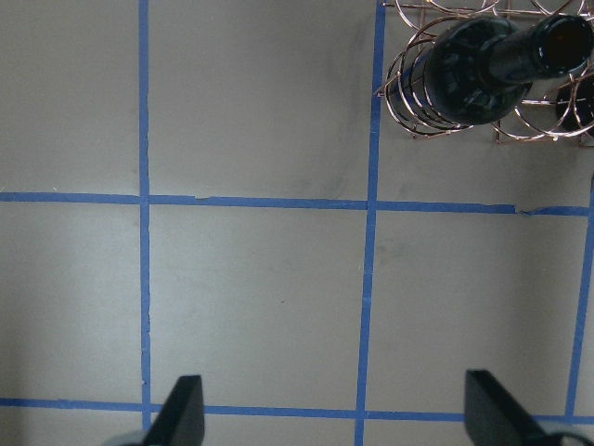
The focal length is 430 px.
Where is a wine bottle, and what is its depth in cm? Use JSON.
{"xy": [469, 79], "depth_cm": 27.2}
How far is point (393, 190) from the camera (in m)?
0.46
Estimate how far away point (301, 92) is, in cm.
44.6
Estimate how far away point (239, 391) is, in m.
0.49
